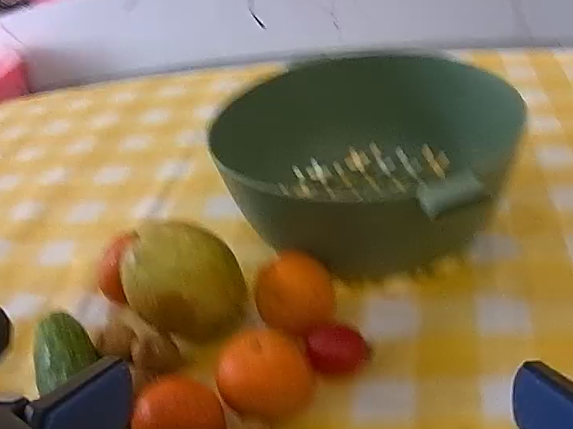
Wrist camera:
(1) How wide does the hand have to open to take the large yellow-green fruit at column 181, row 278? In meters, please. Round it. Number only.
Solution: 0.07
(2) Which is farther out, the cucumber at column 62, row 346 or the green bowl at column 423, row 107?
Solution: green bowl
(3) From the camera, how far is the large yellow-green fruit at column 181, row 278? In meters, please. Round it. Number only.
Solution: 0.30
